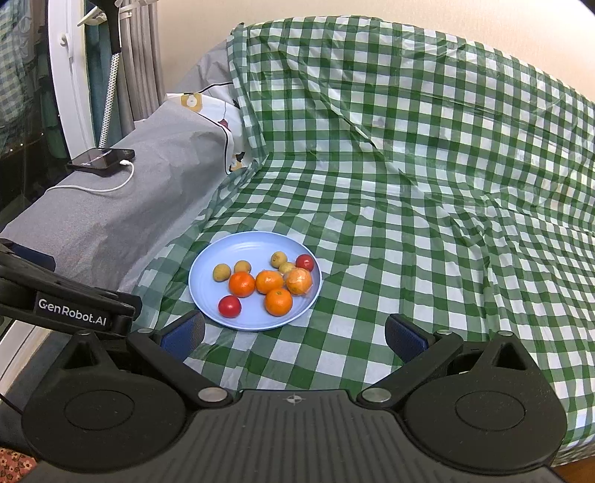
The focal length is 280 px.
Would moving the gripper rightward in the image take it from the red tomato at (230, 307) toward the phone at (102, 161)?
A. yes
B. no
B
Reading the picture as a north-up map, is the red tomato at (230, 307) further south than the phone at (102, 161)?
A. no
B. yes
B
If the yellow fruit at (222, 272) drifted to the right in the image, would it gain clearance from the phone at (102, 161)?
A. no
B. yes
B
